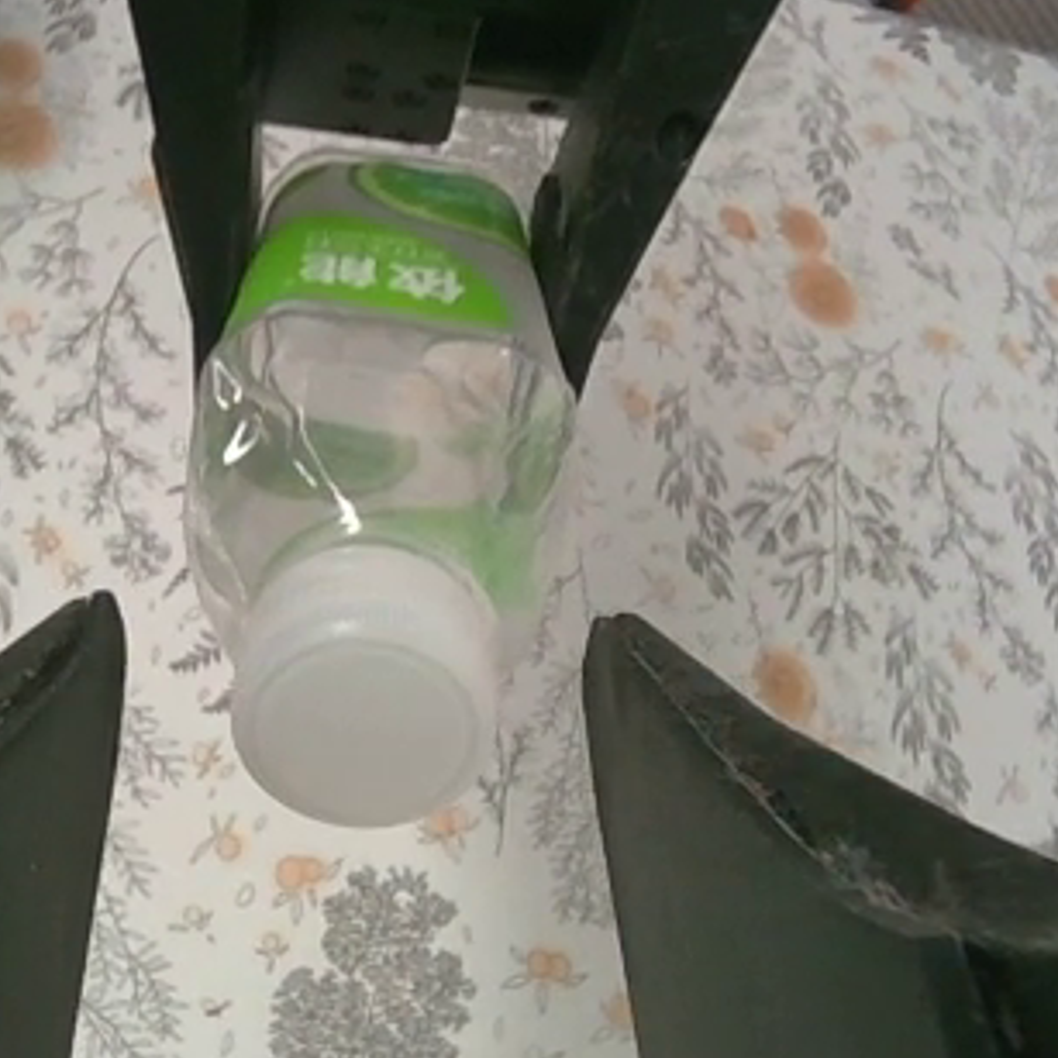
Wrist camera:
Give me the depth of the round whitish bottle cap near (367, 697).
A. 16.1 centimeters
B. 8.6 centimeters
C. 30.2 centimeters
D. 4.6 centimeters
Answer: A
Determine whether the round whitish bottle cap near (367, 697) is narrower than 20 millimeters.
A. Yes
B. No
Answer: B
